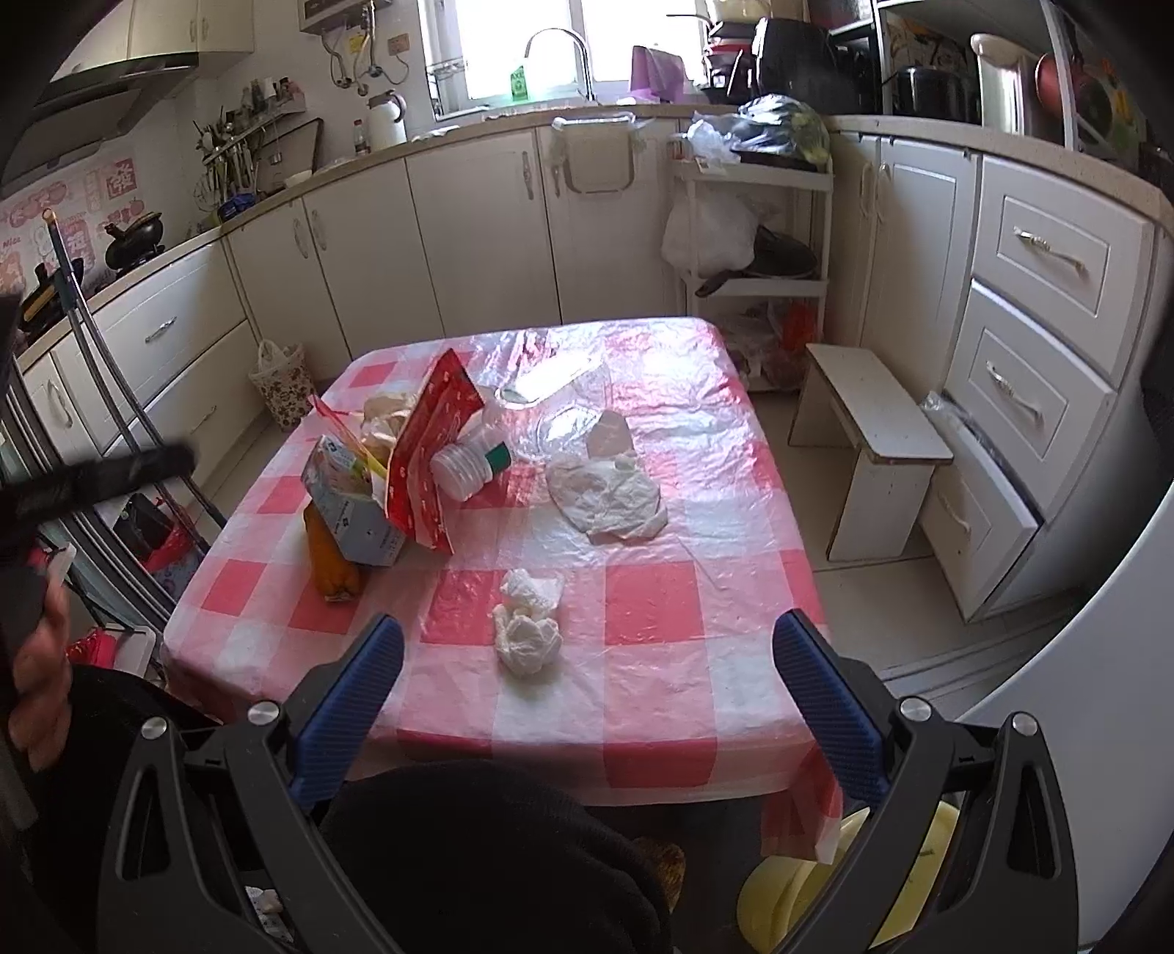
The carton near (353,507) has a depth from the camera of 25.8 centimeters.
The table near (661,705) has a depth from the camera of 20.1 centimeters.
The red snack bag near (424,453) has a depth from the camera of 30.3 centimeters.
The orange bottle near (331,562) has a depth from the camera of 26.7 centimeters.
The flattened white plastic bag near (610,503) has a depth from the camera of 30.4 centimeters.
